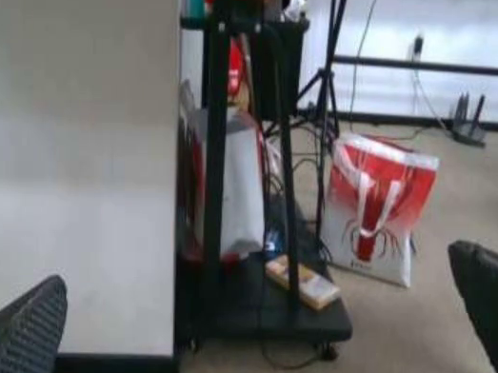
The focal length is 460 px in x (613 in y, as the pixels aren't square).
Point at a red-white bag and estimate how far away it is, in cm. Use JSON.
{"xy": [379, 185], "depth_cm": 132.4}
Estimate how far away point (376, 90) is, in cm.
291.6
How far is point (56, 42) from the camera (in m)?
0.780
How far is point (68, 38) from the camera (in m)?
0.779
